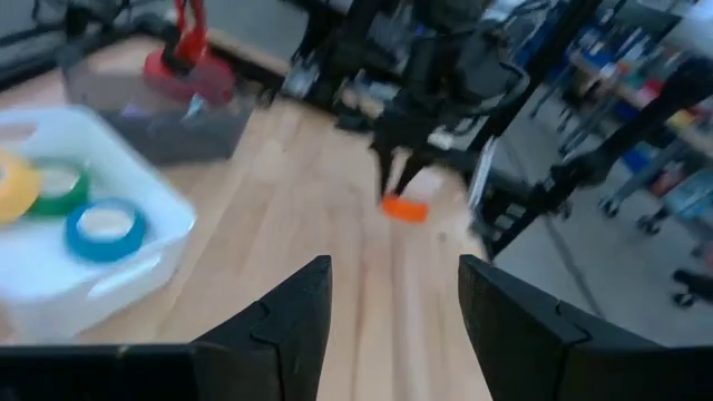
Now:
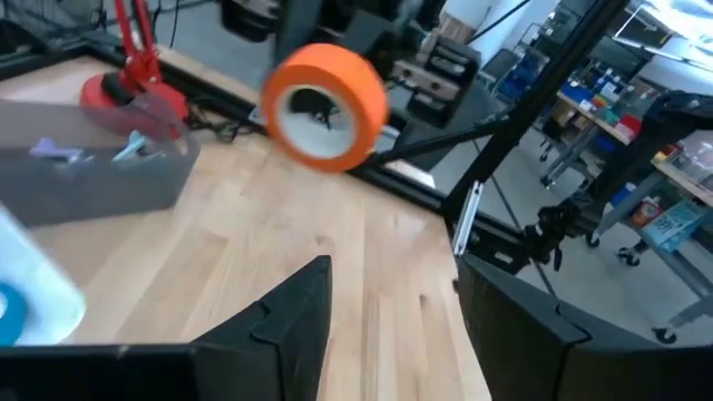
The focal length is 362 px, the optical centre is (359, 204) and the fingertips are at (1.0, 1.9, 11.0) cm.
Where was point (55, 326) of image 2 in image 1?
[168, 236]
